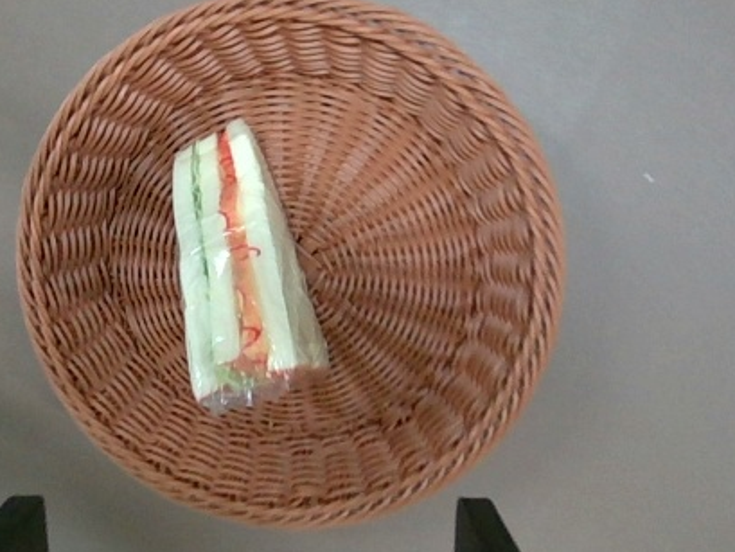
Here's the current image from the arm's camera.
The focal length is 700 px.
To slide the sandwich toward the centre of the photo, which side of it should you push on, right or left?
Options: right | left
left

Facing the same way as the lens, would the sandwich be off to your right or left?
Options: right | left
left

